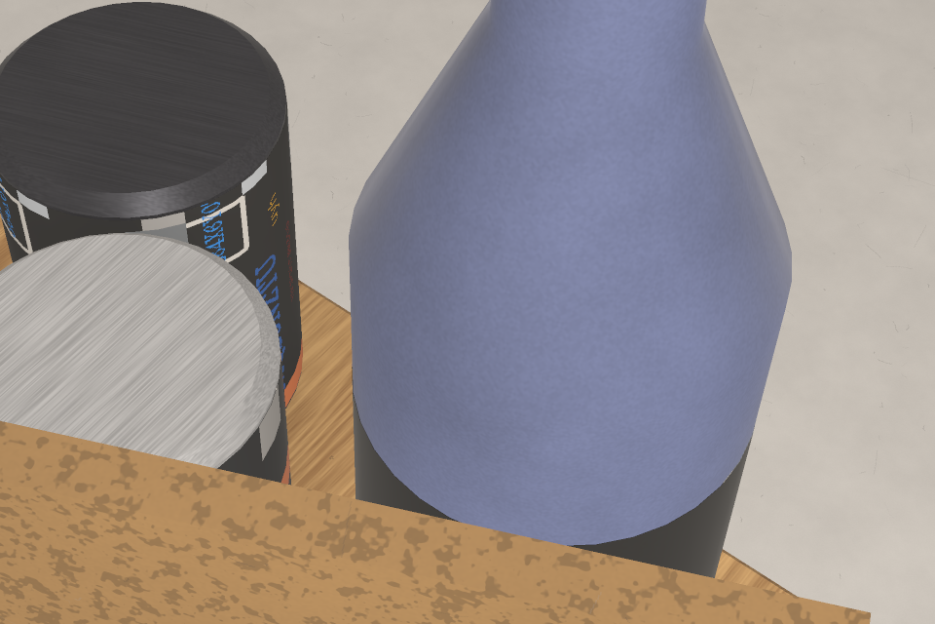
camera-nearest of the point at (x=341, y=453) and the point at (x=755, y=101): point at (x=341, y=453)
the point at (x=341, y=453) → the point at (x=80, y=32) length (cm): 13.7
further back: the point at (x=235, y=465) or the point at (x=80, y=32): point at (x=80, y=32)
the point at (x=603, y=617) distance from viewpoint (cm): 22.6
